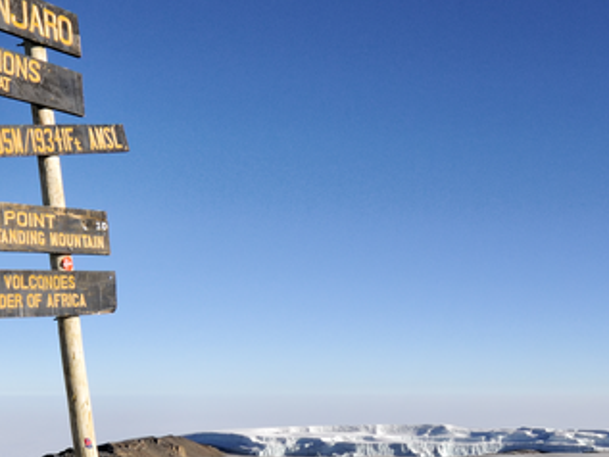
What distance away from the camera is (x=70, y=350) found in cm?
783

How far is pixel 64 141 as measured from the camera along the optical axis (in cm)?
806

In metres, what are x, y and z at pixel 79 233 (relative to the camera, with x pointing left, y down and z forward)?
(2.20, 0.04, 7.96)

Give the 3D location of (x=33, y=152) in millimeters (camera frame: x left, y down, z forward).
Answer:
(2566, -724, 7666)

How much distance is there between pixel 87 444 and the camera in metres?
7.76

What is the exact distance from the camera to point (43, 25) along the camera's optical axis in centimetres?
815

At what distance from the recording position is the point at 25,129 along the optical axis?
762cm

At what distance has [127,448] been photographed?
23868mm

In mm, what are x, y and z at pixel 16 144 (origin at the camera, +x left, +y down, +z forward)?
(2665, -779, 7467)

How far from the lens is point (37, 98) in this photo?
7.91m

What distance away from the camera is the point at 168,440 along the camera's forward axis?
27060mm

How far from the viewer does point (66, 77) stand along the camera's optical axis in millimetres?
8324
